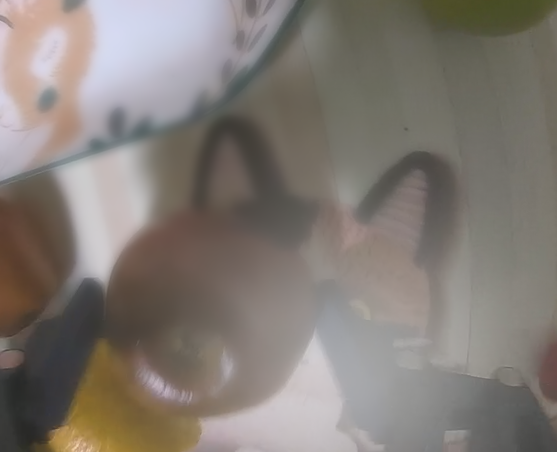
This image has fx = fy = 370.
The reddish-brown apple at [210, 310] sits 88mm from the camera.
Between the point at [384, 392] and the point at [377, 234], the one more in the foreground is the point at [384, 392].
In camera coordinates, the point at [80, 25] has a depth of 121mm.
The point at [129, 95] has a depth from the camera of 117mm.
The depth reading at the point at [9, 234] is 125mm.
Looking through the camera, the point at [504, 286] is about 120mm away.
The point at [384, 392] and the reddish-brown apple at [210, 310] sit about 46mm from each other.
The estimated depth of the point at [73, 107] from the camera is 126mm.
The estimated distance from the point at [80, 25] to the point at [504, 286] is 196mm.
